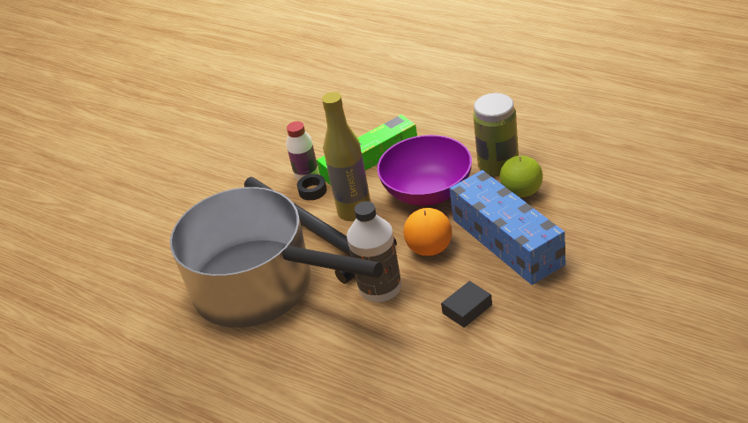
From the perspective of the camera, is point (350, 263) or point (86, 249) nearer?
point (350, 263)

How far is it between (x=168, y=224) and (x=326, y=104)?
0.393m

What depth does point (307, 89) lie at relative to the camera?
6.558ft

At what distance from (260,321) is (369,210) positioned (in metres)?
0.249

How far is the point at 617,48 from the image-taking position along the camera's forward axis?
195.1 centimetres

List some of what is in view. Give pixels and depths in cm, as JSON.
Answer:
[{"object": "bowl", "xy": [424, 168], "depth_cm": 174.1}]

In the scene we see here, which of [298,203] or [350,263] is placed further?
[298,203]

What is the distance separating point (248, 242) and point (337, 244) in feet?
0.526

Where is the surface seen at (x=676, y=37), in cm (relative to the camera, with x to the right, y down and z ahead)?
(59.0, -33.9, 195.2)

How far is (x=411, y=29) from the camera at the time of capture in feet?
6.943

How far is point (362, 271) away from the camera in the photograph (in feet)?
4.552

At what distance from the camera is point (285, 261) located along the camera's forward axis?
1485 millimetres

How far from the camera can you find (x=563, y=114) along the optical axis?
181.7cm

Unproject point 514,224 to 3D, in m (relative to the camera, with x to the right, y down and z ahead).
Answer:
(0.212, 0.019, 1.509)

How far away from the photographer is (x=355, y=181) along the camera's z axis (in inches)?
63.94

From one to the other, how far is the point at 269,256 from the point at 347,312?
190 mm

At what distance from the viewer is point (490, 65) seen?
6.463 ft

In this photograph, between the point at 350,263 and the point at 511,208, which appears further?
the point at 511,208
